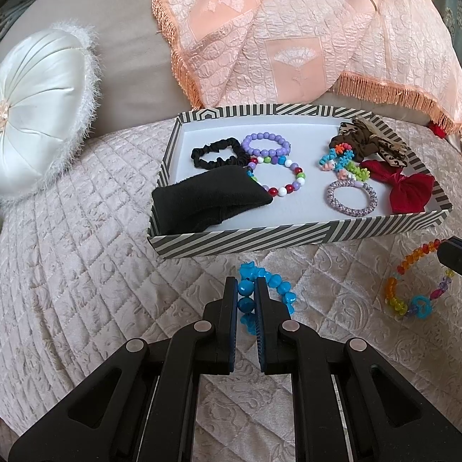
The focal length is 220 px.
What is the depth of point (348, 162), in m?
0.24
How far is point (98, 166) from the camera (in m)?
0.29
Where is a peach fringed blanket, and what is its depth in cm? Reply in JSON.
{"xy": [235, 52], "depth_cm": 27.7}
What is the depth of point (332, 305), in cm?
16.0
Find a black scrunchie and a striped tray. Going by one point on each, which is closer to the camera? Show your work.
Black scrunchie: at (241, 159), depth ≈ 25.0 cm
Striped tray: at (227, 241), depth ≈ 17.2 cm
Compare the depths: 17.2 < 25.0
Answer: striped tray
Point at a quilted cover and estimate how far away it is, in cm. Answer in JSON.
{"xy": [71, 279], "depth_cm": 18.0}
